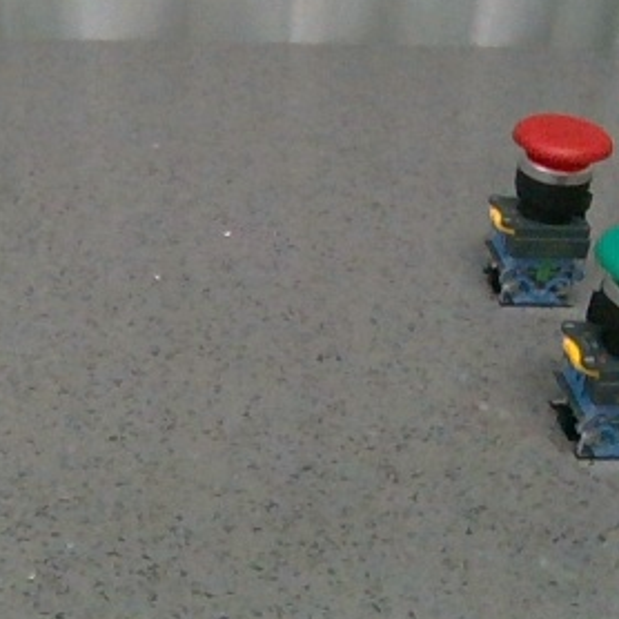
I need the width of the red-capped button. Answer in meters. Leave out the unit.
0.036

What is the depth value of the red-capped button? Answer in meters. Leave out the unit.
0.350

